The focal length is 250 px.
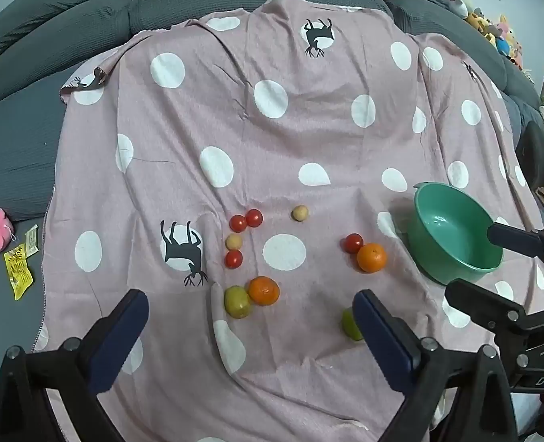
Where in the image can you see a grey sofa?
(51, 40)

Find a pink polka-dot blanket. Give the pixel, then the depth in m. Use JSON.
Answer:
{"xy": [293, 139], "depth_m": 0.446}

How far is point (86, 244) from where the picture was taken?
0.33 meters

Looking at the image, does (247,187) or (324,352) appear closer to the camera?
(324,352)

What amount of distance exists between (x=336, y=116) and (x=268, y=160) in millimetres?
165

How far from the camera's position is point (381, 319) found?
0.09 m

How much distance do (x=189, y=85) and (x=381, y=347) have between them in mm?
441

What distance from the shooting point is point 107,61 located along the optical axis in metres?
0.30

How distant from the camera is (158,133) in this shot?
36.3 cm

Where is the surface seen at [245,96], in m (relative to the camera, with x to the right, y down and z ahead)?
(-0.043, -0.217, 0.388)

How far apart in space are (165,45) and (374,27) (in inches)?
17.20

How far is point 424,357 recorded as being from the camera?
6.1cm

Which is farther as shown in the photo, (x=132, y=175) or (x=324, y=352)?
(x=132, y=175)

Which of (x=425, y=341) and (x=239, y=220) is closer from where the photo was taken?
(x=425, y=341)

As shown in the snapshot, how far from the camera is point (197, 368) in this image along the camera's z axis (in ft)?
0.81

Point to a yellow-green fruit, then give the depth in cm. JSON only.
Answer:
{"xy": [237, 301], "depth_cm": 29.3}

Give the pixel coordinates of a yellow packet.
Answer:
[17, 270]

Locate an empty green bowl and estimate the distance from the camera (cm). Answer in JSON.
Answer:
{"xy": [453, 236], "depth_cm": 40.2}

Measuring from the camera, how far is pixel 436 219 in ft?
1.39

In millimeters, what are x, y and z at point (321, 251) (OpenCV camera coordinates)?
(79, 49, 385)

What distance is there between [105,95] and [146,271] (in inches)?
13.52

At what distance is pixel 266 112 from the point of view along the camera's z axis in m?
0.41
